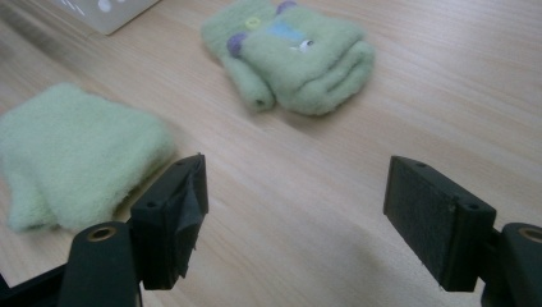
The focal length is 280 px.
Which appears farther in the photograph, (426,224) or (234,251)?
(234,251)

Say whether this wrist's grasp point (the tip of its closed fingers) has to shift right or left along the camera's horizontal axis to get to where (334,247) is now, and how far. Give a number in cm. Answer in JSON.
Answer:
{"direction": "right", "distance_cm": 2.0}

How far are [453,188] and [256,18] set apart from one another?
169mm

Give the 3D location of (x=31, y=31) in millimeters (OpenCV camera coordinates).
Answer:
(-217, -111, 251)

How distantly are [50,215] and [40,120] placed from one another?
0.07 m

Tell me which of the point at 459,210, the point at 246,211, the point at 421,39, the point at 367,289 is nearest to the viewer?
the point at 459,210

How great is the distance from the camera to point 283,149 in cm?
15.6

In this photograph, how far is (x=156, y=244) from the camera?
0.07 meters

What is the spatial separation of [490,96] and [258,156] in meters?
0.14

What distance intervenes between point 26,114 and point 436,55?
10.32 inches

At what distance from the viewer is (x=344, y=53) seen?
0.16 m

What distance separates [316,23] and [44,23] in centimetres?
25.4

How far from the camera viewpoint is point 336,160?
0.485 feet

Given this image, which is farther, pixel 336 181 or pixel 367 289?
pixel 336 181

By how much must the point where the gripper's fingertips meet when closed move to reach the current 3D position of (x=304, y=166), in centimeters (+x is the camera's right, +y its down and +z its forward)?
(0.9, 0.1, 3.6)

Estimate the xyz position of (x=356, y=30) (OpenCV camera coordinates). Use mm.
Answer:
(51, -74, 167)

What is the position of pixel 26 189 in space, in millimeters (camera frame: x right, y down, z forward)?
(-127, 19, 144)

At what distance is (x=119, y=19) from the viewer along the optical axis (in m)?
0.23

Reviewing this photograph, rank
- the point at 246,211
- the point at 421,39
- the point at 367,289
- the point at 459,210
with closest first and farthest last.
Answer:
the point at 459,210, the point at 367,289, the point at 246,211, the point at 421,39

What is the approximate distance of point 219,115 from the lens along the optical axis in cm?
17.4

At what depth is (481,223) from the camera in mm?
64

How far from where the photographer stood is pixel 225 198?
0.474 ft

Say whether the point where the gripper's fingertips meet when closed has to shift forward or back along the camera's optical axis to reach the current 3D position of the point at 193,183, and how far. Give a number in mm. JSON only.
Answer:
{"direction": "back", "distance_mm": 25}

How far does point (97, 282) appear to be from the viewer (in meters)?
0.05

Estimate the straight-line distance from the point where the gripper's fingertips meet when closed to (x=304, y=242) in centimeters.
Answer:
3.9

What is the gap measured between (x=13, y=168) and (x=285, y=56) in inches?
6.50
